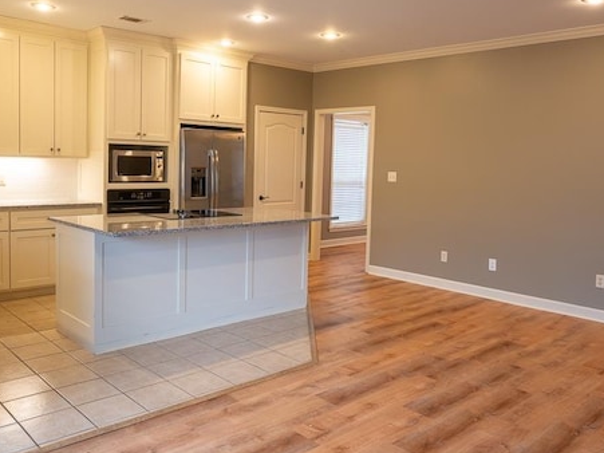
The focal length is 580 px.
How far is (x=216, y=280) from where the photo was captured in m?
4.46

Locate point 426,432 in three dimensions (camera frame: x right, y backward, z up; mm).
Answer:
(622, -2975, -1035)

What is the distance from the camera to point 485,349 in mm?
4368

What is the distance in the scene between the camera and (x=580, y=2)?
4.40 m

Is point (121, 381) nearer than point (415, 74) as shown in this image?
Yes

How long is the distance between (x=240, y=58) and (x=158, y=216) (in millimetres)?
2787

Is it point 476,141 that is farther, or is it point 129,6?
point 476,141

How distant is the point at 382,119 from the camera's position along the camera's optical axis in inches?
267

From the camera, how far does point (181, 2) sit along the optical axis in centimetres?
444

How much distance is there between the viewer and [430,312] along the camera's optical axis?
5348 mm

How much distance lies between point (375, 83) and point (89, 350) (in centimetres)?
454

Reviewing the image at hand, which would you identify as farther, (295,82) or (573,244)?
(295,82)

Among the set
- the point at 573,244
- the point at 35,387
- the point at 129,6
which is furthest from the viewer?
the point at 573,244

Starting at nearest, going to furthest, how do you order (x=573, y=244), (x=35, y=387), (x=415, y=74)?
(x=35, y=387), (x=573, y=244), (x=415, y=74)

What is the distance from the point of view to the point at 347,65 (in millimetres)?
7059

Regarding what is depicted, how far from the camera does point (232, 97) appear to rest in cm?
646

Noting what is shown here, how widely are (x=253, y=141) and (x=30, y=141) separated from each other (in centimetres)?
260

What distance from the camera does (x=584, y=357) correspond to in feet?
14.1

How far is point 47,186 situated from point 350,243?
507 cm

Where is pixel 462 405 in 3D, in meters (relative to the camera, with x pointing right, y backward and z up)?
(0.90, -3.33, -1.00)

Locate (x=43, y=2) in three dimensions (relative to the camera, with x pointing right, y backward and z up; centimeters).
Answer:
(-205, -443, 178)

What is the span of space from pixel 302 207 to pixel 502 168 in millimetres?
2691

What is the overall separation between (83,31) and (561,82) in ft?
14.7
